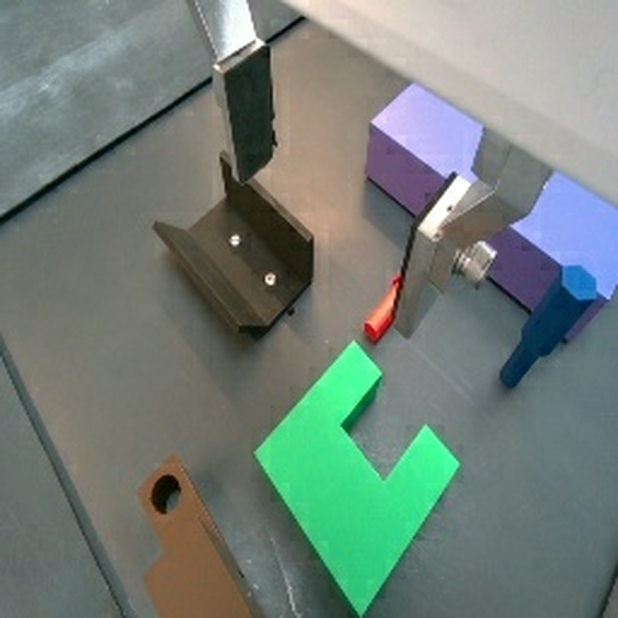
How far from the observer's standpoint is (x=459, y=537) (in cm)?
26.2

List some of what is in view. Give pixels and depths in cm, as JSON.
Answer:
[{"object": "fixture", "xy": [245, 259], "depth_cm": 35.9}]

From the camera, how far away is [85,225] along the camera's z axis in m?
0.39

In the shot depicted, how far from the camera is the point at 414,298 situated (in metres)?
0.12

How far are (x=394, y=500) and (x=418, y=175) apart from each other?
0.741ft

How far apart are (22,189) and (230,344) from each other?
0.874ft

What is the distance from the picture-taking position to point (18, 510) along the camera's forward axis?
24.5cm

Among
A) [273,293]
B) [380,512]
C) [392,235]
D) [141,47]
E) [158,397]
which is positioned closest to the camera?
[380,512]

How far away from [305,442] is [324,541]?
49 mm

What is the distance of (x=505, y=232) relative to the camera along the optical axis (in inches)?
12.49

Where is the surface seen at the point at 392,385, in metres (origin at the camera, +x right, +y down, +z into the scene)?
(0.074, 0.047, 0.311)

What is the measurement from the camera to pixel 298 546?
260mm

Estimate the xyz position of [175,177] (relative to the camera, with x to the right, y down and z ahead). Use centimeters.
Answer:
(-14.1, -10.9, 41.6)

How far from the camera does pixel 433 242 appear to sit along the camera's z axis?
0.11 m

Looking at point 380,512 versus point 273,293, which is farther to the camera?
point 273,293

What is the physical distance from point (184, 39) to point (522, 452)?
497 millimetres

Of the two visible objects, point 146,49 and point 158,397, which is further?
point 146,49

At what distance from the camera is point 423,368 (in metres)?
0.32
